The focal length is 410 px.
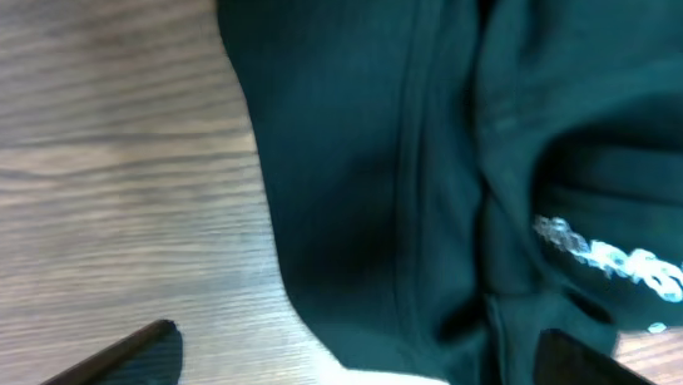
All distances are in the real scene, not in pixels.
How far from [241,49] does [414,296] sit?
0.361ft

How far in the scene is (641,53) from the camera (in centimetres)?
11.0

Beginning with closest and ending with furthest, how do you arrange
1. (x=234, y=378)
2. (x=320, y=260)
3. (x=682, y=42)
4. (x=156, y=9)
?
(x=682, y=42)
(x=156, y=9)
(x=320, y=260)
(x=234, y=378)

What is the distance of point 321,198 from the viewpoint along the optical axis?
0.533ft

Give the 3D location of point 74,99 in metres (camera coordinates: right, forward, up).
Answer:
(-0.092, 0.145, 0.032)

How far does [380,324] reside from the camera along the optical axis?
16.8 cm

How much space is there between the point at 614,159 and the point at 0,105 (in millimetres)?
201

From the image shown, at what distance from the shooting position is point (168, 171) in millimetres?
160

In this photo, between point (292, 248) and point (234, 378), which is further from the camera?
point (234, 378)

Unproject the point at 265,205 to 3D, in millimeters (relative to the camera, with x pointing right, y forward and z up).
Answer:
(-31, 170, -5)

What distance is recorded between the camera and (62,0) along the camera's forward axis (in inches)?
5.13

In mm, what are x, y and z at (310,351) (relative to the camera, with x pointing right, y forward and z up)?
(-16, 215, -84)

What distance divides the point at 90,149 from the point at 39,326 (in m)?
0.099

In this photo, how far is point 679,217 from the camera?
11.2 centimetres

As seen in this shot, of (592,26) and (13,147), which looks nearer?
(592,26)

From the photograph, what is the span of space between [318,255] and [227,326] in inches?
2.69

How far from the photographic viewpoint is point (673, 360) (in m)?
0.247

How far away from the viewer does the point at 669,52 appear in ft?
0.359

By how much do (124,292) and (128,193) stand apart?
0.053 m

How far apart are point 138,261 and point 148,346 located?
109 millimetres

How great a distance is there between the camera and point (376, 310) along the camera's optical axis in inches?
6.56

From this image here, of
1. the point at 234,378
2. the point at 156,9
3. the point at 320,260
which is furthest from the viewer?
the point at 234,378

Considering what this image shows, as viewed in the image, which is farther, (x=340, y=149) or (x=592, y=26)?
(x=340, y=149)
